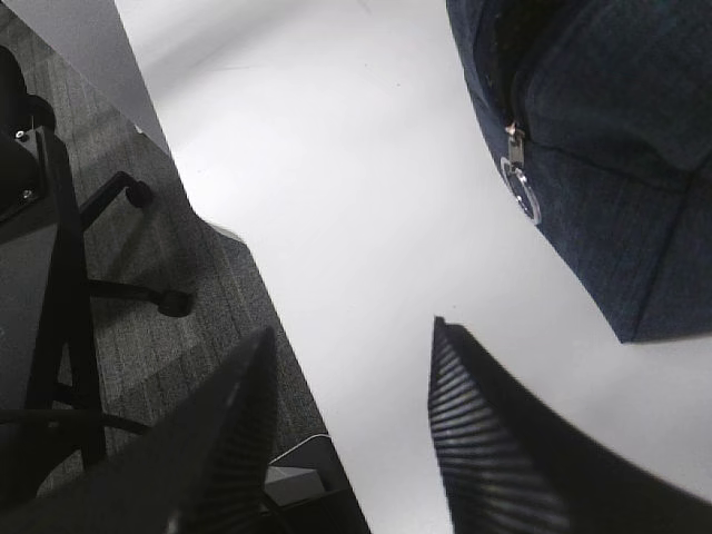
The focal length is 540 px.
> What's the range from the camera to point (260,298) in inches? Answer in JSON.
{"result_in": 49.5}
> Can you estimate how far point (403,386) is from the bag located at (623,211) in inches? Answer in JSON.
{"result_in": 5.2}
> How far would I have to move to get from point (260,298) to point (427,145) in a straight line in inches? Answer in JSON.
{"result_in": 38.6}
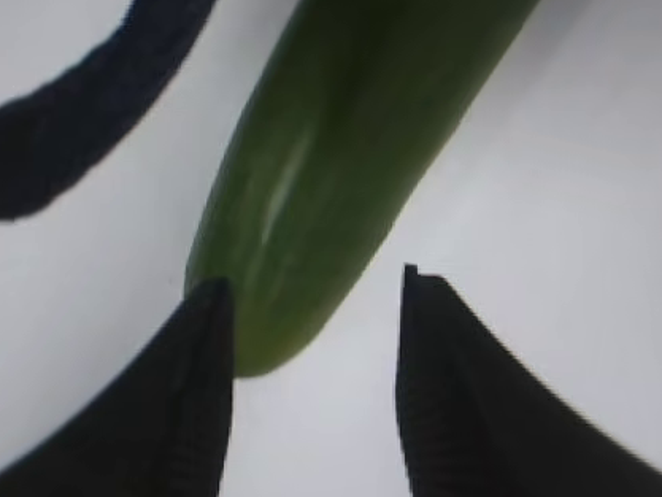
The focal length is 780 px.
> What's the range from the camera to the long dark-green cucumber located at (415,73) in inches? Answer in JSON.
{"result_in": 6.0}
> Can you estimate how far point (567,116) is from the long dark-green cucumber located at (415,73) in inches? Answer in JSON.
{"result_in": 2.3}
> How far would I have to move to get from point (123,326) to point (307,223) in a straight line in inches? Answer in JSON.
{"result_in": 3.9}
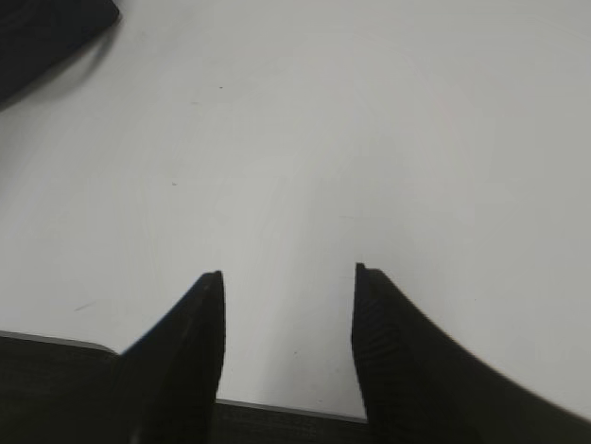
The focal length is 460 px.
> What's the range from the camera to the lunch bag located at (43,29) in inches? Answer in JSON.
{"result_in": 16.7}
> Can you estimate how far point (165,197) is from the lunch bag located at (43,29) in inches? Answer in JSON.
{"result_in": 7.7}
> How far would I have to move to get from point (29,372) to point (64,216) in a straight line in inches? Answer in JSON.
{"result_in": 5.1}
